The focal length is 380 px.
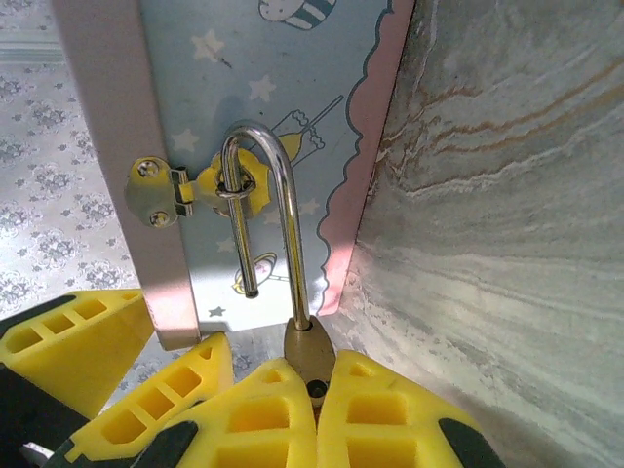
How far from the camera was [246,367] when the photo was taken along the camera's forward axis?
631 millimetres

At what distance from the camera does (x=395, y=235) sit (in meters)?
0.11

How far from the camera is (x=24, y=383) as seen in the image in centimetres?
13.7

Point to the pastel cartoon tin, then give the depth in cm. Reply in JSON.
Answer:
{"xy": [273, 88], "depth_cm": 8.7}

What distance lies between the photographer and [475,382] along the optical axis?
83mm

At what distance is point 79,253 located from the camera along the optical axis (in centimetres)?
62.1

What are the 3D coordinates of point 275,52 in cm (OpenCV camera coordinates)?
(-0.8, -3.9, 8.2)

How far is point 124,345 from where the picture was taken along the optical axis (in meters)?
0.17

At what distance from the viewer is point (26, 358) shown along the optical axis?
135 mm

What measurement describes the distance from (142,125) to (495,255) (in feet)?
0.26

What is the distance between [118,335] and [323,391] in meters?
0.13

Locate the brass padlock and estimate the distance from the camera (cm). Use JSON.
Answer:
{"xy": [310, 355], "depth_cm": 9.0}

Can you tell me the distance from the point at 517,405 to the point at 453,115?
5.8 cm

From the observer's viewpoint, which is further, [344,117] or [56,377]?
[56,377]

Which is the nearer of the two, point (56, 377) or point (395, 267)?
point (395, 267)

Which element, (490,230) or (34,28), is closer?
(490,230)

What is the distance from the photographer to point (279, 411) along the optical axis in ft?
0.24

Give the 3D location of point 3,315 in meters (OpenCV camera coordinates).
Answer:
(-0.476, 0.124, 0.578)

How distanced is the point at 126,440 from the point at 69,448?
1.6 centimetres
